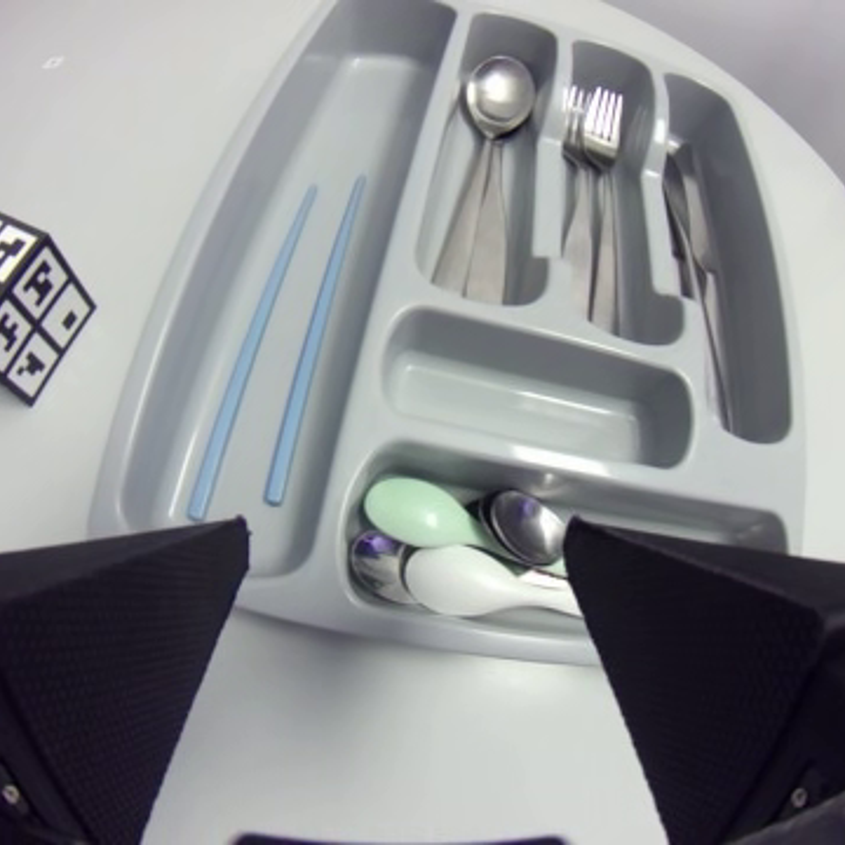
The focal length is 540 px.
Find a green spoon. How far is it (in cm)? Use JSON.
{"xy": [416, 512], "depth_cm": 19.2}
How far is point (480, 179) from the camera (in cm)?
27.2
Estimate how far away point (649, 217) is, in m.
0.26
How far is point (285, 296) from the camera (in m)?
0.24
